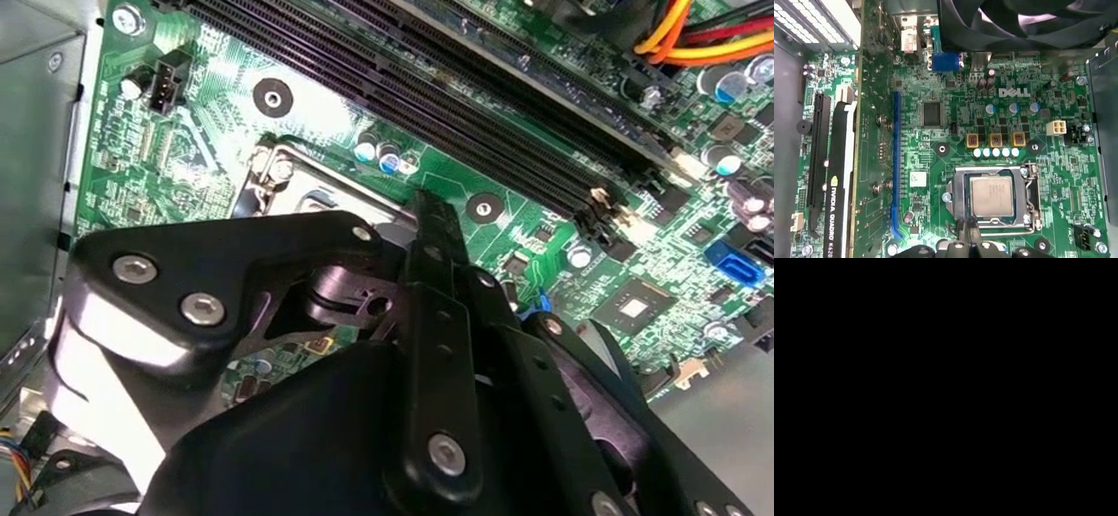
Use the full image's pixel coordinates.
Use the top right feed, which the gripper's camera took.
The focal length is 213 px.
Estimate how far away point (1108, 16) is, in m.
0.108
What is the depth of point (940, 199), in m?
0.167
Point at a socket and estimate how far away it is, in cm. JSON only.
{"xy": [1026, 198], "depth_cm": 16.4}
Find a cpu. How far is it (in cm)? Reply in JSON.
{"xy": [992, 196], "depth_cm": 16.1}
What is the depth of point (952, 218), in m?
0.165
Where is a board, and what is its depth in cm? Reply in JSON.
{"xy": [930, 215], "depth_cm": 16.5}
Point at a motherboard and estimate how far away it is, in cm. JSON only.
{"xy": [936, 76], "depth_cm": 18.1}
